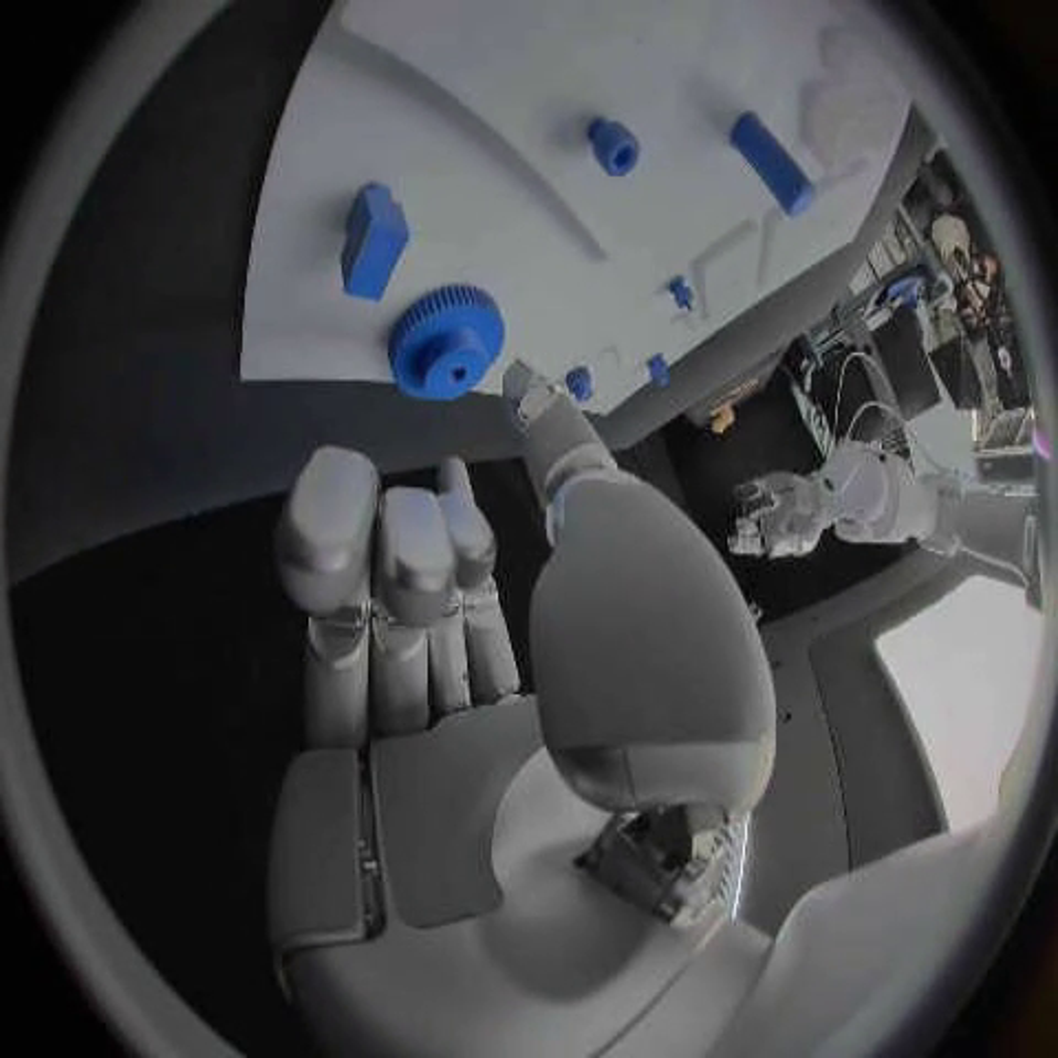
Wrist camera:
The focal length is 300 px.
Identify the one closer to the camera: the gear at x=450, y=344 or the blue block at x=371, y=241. the blue block
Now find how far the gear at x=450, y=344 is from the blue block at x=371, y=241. ~6.3 cm
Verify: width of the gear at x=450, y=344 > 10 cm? nope
